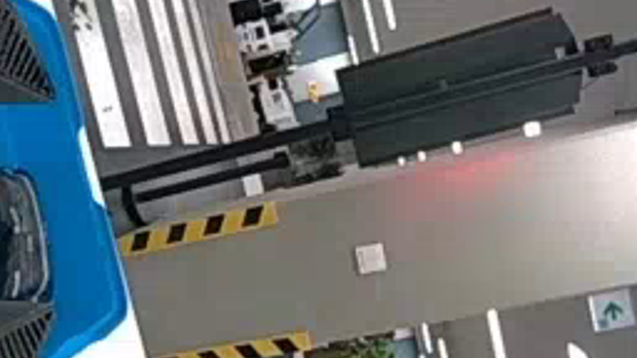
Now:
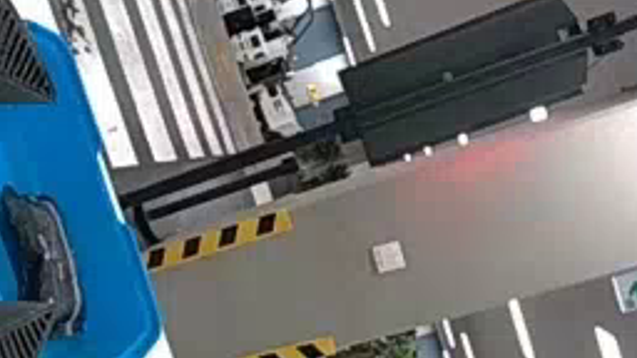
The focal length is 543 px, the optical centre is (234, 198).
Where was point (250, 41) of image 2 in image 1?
[254, 31]
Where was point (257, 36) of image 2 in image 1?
[262, 27]
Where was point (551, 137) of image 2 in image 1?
[541, 154]
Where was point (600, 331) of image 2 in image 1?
[573, 349]
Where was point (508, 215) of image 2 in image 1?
[492, 226]
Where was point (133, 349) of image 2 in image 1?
[96, 328]
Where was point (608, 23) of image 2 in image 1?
[605, 45]
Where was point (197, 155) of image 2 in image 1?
[191, 141]
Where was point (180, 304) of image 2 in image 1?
[161, 288]
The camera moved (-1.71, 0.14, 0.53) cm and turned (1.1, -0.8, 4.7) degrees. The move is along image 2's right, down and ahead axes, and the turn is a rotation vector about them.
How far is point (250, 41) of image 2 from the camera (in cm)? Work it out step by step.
Match in image 1: (254, 31)
Lens distortion: small
With the camera's turn undone = (254, 31) rotated by (-1.1, 0.8, -4.7) degrees = (248, 41)
Shift in x = 248 - 250 = -2 px, too small to triangulate
Estimated depth ≈ 963.2 cm
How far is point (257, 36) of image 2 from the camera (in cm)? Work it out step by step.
Match in image 1: (262, 27)
Lens distortion: small
With the camera's turn undone = (262, 27) rotated by (-1.1, 0.8, -4.7) degrees = (256, 36)
Shift in x = 256 - 257 = -1 px, too small to triangulate
Estimated depth ≈ 963.8 cm
